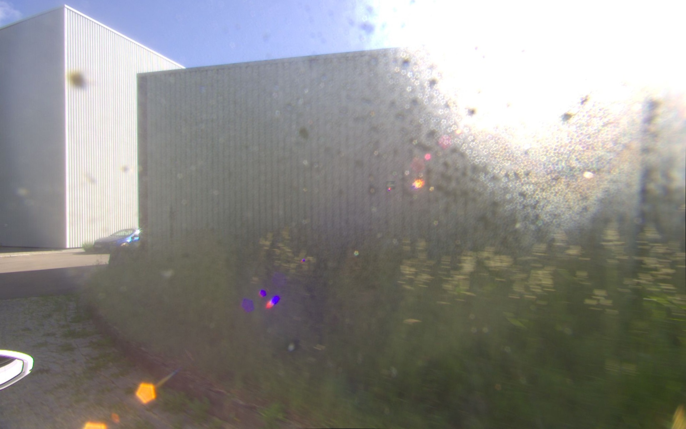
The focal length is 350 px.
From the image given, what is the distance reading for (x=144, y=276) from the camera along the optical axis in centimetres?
619

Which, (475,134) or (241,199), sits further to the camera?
(241,199)

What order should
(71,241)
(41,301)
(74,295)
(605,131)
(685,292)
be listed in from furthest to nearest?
(71,241)
(74,295)
(41,301)
(605,131)
(685,292)

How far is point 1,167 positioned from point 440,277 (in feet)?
104

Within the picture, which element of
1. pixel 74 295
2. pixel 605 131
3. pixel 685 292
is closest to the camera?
pixel 685 292

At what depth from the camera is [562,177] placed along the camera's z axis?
6.51 metres

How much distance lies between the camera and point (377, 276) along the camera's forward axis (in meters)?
4.89

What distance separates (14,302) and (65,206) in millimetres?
18657

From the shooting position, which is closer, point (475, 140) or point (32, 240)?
point (475, 140)

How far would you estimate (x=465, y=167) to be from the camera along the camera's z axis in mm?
7095

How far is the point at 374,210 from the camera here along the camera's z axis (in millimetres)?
7793

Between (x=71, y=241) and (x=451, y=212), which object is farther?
(x=71, y=241)

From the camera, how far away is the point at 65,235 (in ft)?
71.1

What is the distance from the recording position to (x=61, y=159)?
860 inches

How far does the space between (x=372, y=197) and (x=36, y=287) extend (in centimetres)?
817

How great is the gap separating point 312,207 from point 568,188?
207 inches

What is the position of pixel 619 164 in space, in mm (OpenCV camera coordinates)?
(4876, -956, 6200)

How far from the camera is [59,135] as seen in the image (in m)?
21.6

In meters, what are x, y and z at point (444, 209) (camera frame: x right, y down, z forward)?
(2.08, -0.22, 7.25)

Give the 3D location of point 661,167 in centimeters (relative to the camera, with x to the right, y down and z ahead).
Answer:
(544, -88, 601)

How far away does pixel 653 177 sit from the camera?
6.01m

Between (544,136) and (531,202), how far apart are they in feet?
3.95

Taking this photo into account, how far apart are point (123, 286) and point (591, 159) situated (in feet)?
29.5
